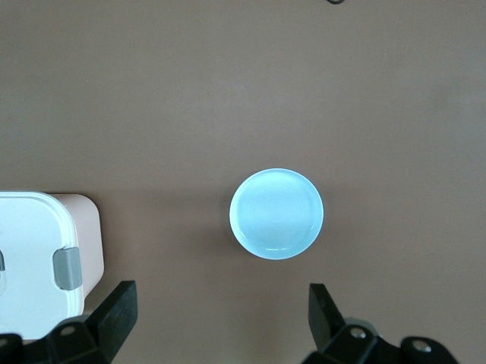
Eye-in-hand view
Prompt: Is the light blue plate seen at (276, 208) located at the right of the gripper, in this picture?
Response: yep

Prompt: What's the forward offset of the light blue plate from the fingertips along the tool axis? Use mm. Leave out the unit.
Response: 419

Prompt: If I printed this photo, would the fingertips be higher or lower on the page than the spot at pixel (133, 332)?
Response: higher

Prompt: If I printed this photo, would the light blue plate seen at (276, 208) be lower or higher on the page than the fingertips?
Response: higher

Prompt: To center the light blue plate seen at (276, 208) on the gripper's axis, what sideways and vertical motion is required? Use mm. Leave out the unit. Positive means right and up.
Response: (77, -40)

